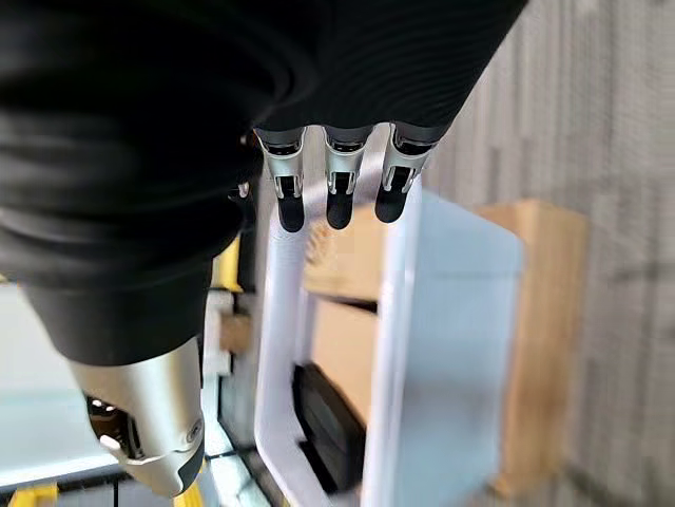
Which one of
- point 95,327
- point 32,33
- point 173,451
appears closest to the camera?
point 32,33

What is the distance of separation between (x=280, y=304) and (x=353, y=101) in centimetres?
50.1

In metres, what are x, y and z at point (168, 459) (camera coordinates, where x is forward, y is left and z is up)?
(0.085, 0.039, -0.048)

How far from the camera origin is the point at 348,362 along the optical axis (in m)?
0.487

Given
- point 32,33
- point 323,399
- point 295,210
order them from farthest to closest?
point 323,399, point 295,210, point 32,33

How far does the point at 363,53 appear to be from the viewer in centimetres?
5.9

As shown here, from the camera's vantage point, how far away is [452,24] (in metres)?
0.057

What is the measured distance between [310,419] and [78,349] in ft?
1.721

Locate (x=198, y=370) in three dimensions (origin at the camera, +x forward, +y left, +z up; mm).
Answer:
(82, 30, -25)

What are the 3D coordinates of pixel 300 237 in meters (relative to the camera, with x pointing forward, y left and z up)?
(0.563, 0.037, 0.056)

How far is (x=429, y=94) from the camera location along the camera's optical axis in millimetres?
74

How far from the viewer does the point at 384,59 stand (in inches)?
2.43

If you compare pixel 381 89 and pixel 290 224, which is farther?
pixel 290 224

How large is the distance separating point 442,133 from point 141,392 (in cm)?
10.7

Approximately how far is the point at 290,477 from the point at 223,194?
55.5 centimetres

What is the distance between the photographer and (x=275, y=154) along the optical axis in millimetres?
132

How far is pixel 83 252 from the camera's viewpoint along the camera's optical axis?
0.050m

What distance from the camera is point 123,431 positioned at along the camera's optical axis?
0.252ft

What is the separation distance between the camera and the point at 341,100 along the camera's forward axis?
7.2 cm

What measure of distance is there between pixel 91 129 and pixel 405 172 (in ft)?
0.391

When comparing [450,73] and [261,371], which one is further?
[261,371]

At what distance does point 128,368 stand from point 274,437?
0.558 metres

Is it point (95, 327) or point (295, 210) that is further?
point (295, 210)
